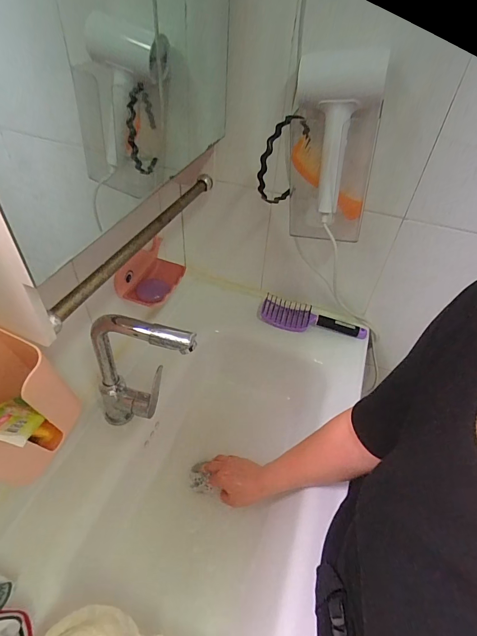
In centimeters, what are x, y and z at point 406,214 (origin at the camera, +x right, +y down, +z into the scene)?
(30.3, -18.5, 63.0)

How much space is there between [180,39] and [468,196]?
0.63 m

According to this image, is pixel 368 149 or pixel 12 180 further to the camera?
pixel 12 180

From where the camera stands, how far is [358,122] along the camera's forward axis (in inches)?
20.63

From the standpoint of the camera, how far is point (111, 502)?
0.57 m

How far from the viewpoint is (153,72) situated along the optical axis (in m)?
0.58

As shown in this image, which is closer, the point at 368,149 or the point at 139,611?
the point at 139,611

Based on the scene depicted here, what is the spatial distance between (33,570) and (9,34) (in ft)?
3.01

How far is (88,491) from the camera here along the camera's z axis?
563mm

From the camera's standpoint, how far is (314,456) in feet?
1.69

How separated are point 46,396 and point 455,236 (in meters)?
0.69

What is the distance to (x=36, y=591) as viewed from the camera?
1.500ft

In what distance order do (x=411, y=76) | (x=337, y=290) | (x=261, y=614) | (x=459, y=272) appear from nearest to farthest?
(x=411, y=76), (x=261, y=614), (x=459, y=272), (x=337, y=290)

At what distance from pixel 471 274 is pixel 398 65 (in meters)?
0.38

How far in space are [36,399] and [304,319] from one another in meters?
0.58

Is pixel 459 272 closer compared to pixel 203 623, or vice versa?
pixel 203 623

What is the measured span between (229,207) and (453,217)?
1.417 feet

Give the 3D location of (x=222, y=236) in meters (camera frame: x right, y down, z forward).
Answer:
(-0.039, -0.192, 0.825)

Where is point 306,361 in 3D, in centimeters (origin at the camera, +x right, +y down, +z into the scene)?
(15.6, 9.9, 79.7)

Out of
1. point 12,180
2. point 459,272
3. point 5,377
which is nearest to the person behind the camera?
point 5,377

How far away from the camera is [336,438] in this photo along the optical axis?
49.3 centimetres

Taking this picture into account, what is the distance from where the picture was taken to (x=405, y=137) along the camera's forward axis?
543 mm

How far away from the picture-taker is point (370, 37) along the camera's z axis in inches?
17.24
